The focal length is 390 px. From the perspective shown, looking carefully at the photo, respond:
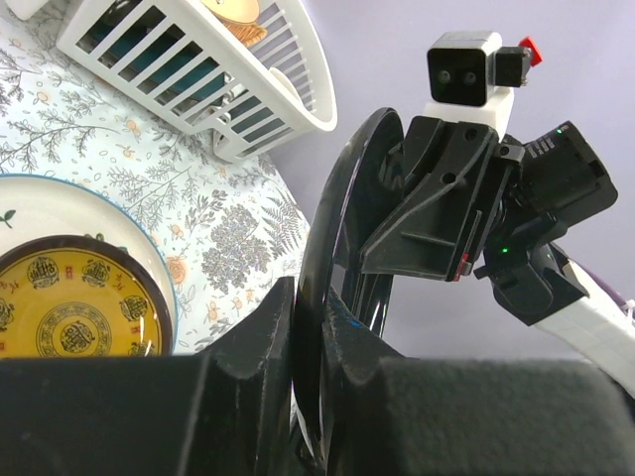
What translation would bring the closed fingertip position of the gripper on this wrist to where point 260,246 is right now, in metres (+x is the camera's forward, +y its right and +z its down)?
(0.421, -0.071, -0.011)

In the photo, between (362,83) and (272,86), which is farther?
(362,83)

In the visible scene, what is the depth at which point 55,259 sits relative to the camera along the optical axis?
0.29 m

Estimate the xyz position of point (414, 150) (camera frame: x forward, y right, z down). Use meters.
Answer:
(0.253, 0.068, -0.060)

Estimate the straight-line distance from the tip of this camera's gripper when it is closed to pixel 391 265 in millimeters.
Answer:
87

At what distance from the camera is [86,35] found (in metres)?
0.37

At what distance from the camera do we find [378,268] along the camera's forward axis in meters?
0.21

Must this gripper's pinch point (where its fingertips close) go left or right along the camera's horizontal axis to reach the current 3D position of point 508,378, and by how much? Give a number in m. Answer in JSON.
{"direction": "right", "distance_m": 0.018}

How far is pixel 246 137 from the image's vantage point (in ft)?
1.67

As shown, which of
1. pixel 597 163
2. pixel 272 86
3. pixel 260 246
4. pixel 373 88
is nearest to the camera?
pixel 597 163

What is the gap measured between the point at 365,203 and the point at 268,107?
0.30m

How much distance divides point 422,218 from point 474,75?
0.10 meters

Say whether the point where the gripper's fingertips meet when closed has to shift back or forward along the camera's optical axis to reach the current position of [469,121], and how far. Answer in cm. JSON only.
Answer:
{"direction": "forward", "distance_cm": 11.2}

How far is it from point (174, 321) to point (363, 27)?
1.720ft

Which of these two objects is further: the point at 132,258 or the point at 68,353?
the point at 132,258

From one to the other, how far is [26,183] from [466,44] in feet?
1.08

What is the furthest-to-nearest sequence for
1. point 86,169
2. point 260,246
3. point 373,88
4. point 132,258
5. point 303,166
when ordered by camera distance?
point 303,166, point 373,88, point 260,246, point 86,169, point 132,258

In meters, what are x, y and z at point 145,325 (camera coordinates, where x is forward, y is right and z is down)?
(0.339, -0.144, 0.074)

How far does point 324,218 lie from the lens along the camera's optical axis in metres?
0.11

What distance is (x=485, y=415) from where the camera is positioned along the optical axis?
0.03 metres

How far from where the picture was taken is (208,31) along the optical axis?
357 millimetres

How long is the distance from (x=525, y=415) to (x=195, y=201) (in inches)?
19.27

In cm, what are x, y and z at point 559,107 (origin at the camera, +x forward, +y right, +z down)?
(55.6, 36.0, -19.4)

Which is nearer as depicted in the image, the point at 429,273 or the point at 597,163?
the point at 429,273

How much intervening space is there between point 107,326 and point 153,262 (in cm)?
7.5

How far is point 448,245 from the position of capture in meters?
0.24

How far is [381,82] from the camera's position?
63.0 cm
